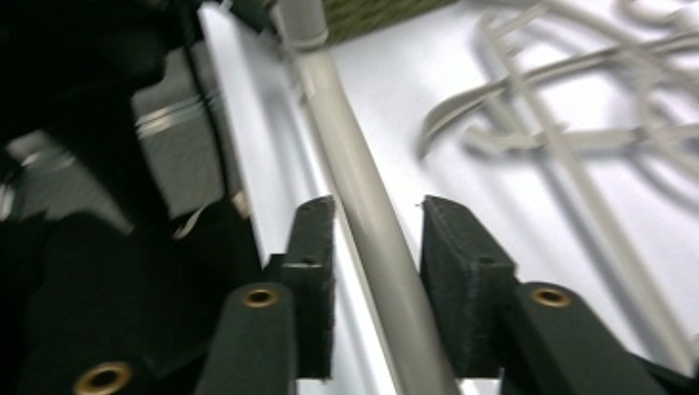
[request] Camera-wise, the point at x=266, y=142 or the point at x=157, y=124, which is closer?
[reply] the point at x=266, y=142
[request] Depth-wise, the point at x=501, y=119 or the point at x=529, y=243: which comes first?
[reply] the point at x=529, y=243
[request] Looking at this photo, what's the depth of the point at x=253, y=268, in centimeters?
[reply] 35 centimetres
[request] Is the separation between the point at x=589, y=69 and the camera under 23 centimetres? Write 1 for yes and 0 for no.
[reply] 0
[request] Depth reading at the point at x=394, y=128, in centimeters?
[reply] 32 centimetres
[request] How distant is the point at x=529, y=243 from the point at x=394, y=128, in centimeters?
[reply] 13 centimetres
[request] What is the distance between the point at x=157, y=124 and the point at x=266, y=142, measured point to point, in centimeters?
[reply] 147 centimetres
